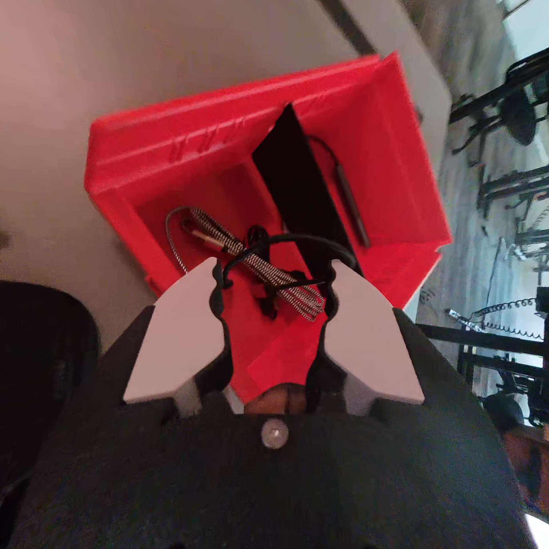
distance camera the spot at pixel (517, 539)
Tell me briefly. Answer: Measured from the camera, the spot at pixel (517, 539) is 4.0 centimeters away.
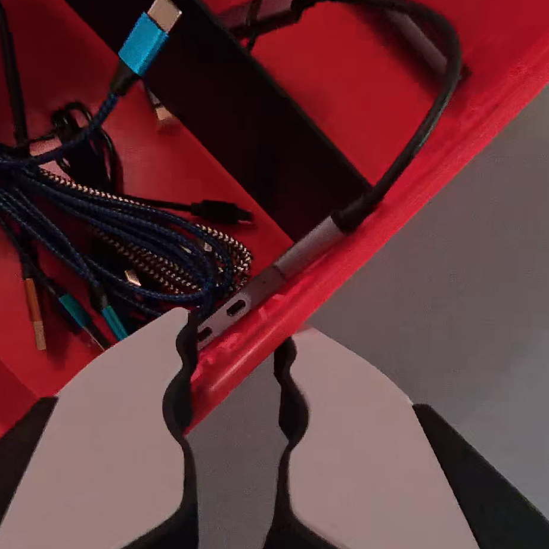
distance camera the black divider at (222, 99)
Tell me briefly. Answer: Measured from the camera, the black divider at (222, 99) is 18.8 centimeters away.
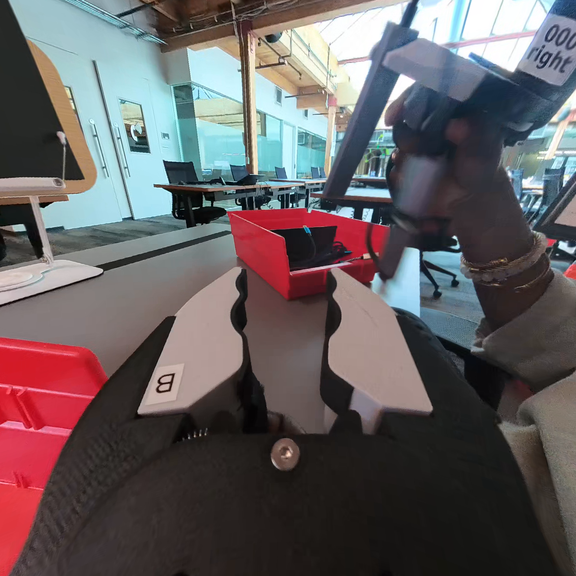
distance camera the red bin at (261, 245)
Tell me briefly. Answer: Measured from the camera, the red bin at (261, 245) is 41.5 centimeters away.
